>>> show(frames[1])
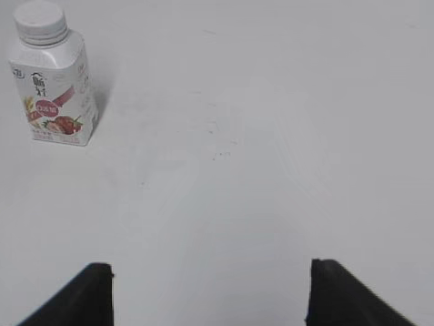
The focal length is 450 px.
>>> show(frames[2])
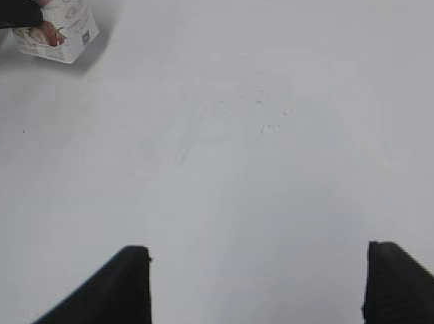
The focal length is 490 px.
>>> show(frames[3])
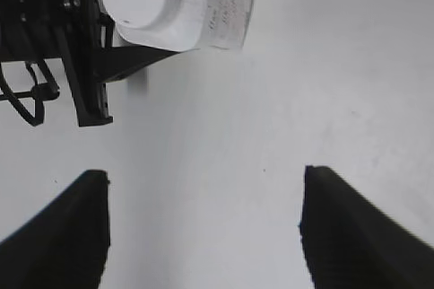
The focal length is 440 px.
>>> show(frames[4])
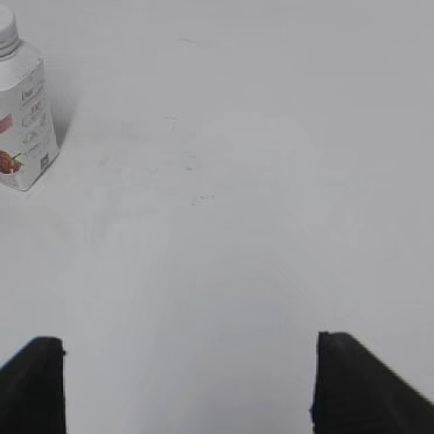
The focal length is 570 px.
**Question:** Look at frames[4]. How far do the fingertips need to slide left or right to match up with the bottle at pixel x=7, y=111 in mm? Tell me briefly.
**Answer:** Just about 121 mm left.

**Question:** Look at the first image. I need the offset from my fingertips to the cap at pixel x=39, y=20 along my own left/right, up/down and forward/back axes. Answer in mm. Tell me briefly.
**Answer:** Head 133 mm left, 56 mm up and 291 mm forward.

